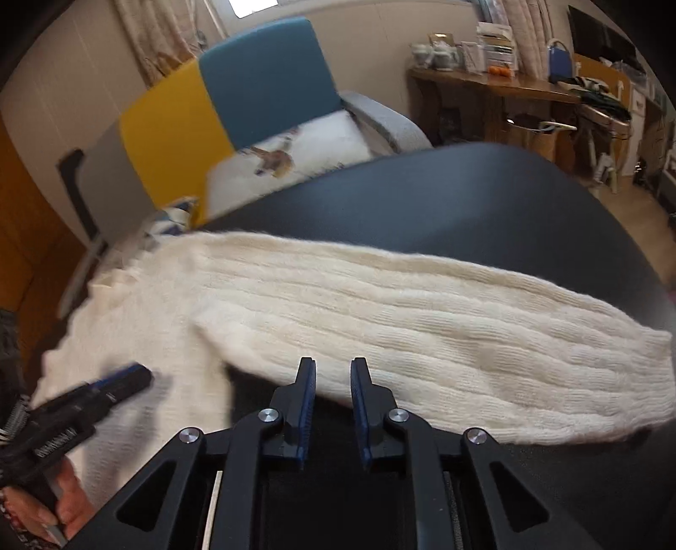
sensor-to-spot at 155,268 distance (inches) = 11.9
the spot at 527,154 distance from viewpoint (inches) = 10.0
the spot at 295,505-to-spot at 134,322 depth gap (inches) = 5.3
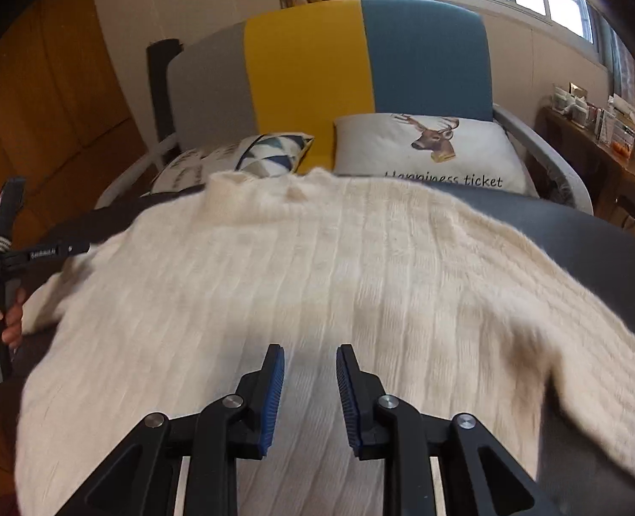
sensor-to-spot at 439,309 distance (inches) = 6.4
the spot at 462,357 distance from viewpoint (inches) = 5.3
the spot at 161,359-to-spot at 136,139 depth gap (inches) = 40.1
